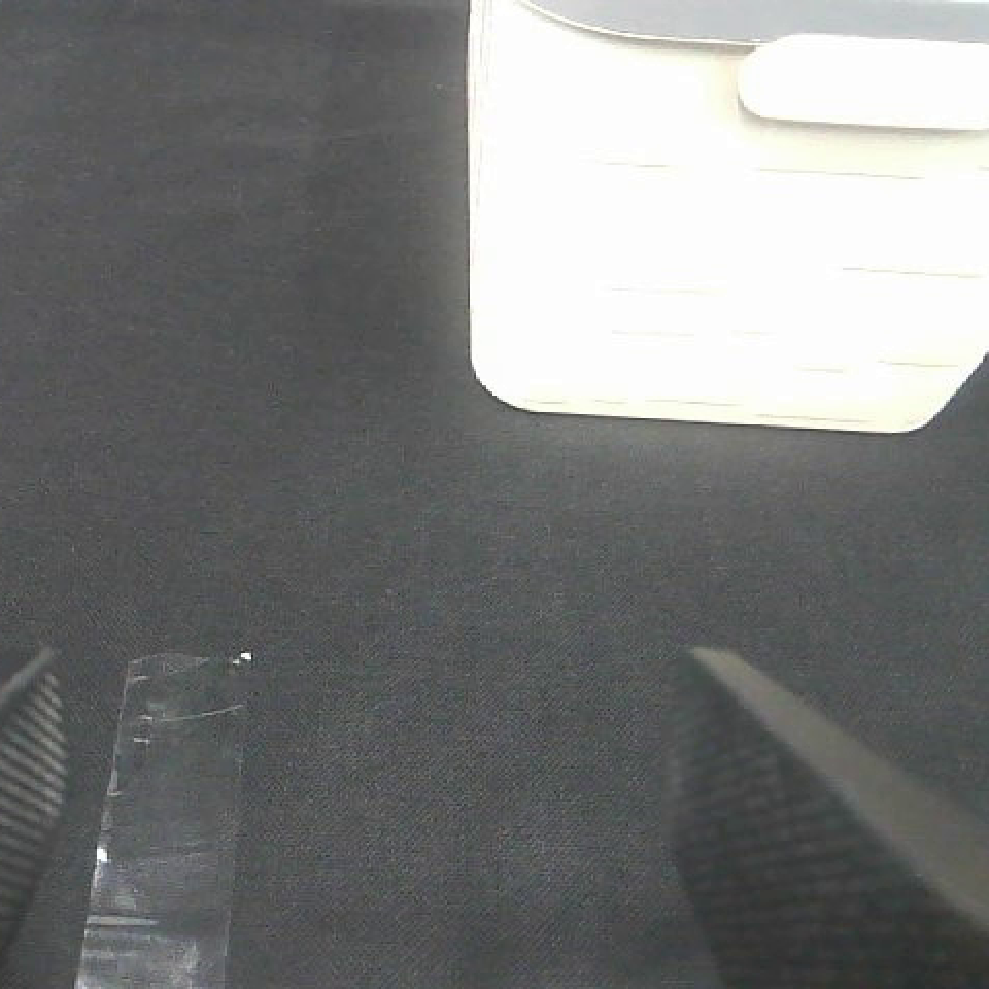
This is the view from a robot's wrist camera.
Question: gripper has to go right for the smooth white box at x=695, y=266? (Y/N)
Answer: Y.

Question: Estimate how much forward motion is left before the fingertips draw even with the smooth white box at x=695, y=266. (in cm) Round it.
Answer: 29 cm.

